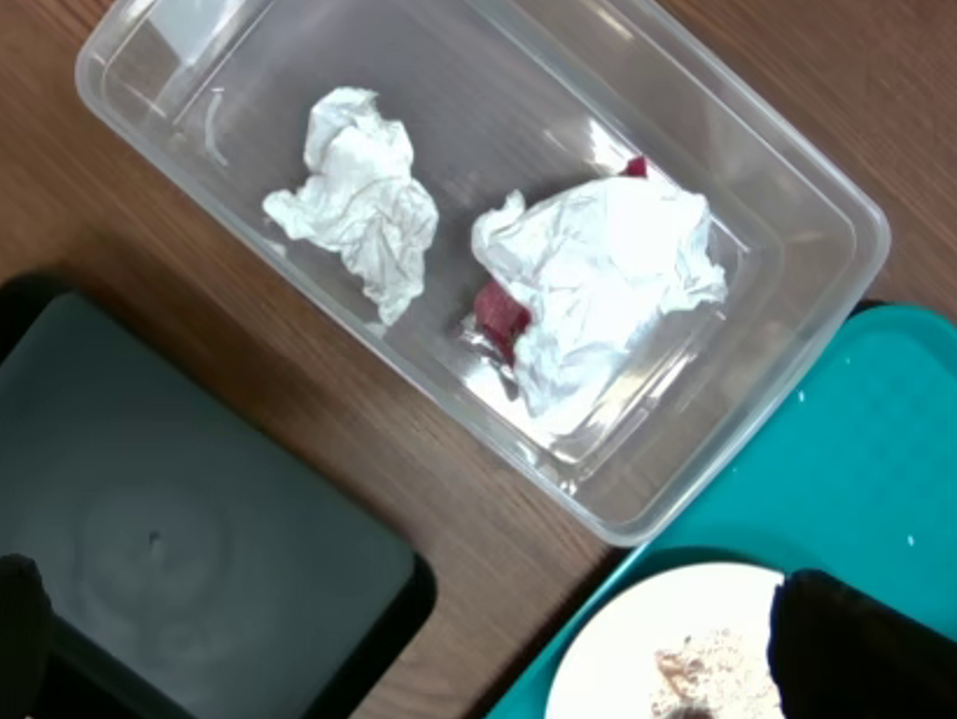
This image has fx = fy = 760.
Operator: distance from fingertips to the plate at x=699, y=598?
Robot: Around 376 mm.
